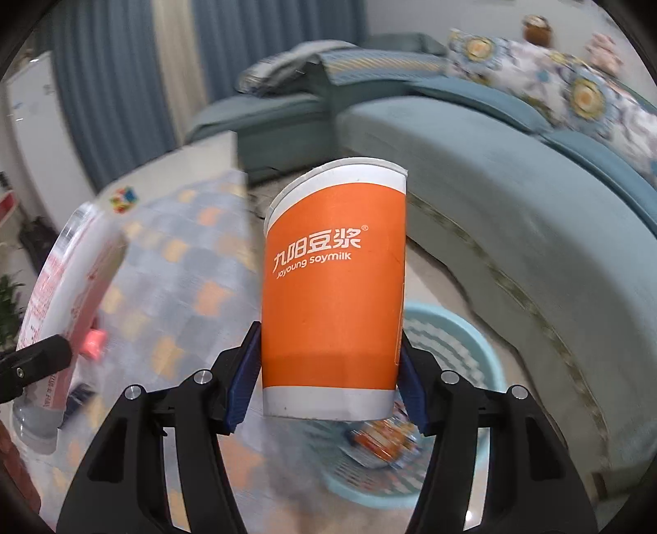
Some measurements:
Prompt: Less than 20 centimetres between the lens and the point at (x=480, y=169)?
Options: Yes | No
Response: No

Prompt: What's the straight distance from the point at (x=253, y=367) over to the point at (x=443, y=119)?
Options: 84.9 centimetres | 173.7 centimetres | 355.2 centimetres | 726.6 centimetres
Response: 84.9 centimetres

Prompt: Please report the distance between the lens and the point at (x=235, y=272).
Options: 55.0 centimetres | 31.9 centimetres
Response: 31.9 centimetres

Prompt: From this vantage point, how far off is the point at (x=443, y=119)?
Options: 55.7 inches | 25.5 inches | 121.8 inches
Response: 25.5 inches

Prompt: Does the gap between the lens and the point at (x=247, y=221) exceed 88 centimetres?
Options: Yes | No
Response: No

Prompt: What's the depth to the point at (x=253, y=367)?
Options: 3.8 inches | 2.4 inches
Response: 3.8 inches

